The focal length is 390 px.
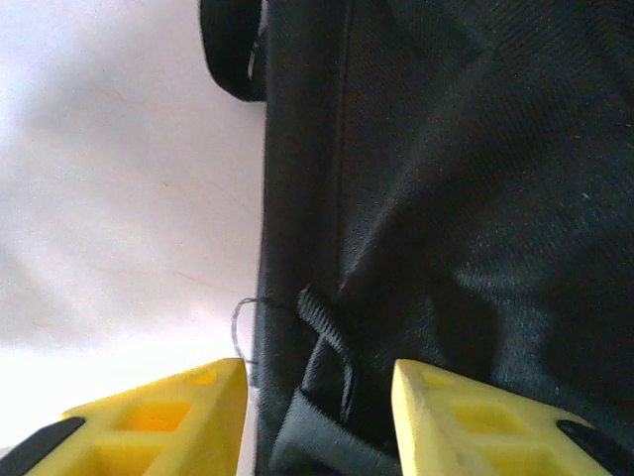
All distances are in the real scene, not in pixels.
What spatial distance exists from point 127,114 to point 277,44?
0.376 feet

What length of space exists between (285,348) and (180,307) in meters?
0.085

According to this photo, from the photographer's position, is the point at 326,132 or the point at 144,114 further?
the point at 144,114

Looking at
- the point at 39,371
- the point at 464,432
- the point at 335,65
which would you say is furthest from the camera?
the point at 39,371

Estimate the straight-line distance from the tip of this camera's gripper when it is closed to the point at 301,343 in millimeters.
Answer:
42

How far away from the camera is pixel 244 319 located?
189mm

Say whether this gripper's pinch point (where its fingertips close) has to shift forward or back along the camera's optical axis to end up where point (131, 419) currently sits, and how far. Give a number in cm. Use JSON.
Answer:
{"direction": "back", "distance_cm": 2.6}

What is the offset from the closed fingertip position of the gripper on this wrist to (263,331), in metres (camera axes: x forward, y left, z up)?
(0.046, 0.020, 0.000)

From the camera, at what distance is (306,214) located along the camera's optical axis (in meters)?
0.128

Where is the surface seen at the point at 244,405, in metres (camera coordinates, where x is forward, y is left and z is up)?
(0.093, 0.017, -0.040)

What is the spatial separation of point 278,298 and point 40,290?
169 mm

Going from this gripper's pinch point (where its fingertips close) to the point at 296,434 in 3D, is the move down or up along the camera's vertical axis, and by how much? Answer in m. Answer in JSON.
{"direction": "down", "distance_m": 0.025}

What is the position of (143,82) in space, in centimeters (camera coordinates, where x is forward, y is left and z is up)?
(19.7, 8.8, 7.9)

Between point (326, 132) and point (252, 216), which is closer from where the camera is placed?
point (326, 132)

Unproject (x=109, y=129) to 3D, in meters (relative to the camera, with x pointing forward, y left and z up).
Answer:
(0.203, 0.108, 0.057)

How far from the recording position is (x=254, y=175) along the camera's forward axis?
184mm

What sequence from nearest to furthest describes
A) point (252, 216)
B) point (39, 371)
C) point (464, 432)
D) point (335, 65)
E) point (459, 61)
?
1. point (464, 432)
2. point (459, 61)
3. point (335, 65)
4. point (252, 216)
5. point (39, 371)

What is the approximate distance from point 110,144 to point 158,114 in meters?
0.033

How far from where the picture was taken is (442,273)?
99mm

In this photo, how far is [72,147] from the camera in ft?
0.688

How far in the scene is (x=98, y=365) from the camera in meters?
0.213

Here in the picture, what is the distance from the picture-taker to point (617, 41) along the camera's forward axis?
3.04 inches

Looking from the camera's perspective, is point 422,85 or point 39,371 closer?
point 422,85

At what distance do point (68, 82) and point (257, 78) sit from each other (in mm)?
117

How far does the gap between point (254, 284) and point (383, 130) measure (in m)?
0.104

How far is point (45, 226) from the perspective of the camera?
21.7 cm

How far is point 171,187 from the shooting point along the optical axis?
0.642 feet
